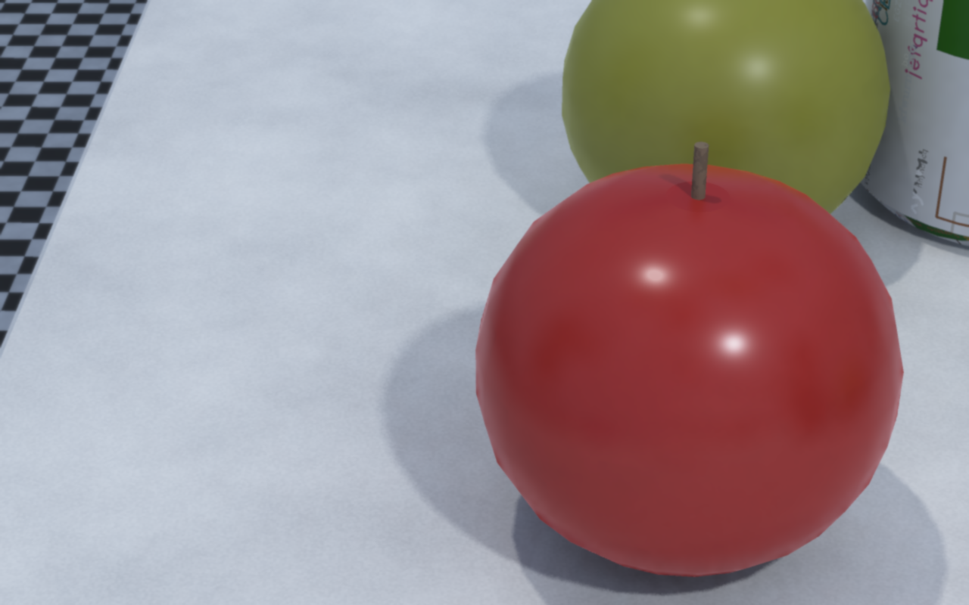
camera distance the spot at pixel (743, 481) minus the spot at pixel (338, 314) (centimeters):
-11.8
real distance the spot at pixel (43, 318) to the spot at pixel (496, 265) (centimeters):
10.8
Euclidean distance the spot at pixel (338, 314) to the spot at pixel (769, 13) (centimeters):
12.0
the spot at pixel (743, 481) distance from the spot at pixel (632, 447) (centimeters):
2.0
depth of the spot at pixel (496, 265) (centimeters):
44.6
